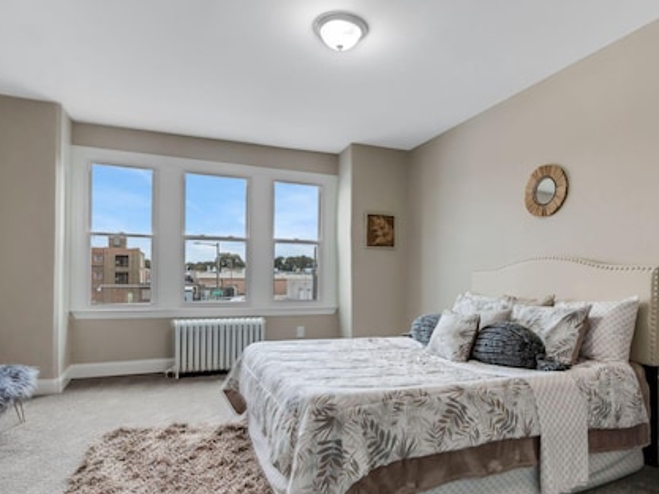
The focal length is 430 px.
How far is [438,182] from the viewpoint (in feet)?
15.4

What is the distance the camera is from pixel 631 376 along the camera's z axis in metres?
2.24

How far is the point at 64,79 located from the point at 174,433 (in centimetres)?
291

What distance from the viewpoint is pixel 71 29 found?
2.93 metres

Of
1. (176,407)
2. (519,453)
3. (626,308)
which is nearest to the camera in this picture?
(519,453)

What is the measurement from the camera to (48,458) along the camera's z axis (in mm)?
2612

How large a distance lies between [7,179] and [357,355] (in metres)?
3.53

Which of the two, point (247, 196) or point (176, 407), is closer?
point (176, 407)

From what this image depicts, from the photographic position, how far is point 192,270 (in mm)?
5005

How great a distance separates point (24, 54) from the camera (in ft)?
10.8

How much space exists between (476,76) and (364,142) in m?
1.87

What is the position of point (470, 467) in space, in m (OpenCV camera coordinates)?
(0.61, 0.96, 1.76)

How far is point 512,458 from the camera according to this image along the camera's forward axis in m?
1.84

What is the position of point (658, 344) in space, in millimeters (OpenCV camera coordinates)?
(1939, 579, 2372)

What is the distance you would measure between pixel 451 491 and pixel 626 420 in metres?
1.13

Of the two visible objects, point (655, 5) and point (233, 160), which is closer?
point (655, 5)

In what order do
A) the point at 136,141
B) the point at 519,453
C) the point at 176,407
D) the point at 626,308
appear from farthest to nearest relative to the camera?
the point at 136,141 > the point at 176,407 > the point at 626,308 > the point at 519,453

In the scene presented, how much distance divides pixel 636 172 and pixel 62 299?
16.1 ft

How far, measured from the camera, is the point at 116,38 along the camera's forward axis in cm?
303

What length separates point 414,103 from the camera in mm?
3901

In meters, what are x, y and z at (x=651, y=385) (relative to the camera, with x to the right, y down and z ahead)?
(1.96, 0.85, 2.44)

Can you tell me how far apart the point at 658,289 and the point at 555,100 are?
1.62 metres

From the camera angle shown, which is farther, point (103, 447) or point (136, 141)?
point (136, 141)
